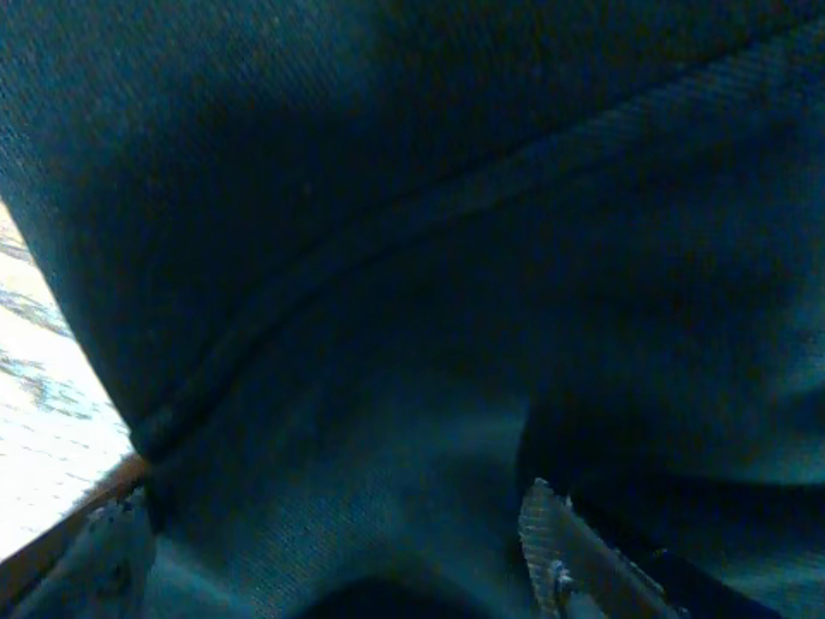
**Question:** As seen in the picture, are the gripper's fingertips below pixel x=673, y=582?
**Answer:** No.

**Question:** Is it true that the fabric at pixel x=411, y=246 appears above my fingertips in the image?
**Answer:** Yes.

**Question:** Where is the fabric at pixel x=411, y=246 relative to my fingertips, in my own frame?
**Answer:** About 13 millimetres right, 40 millimetres up and 20 millimetres forward.

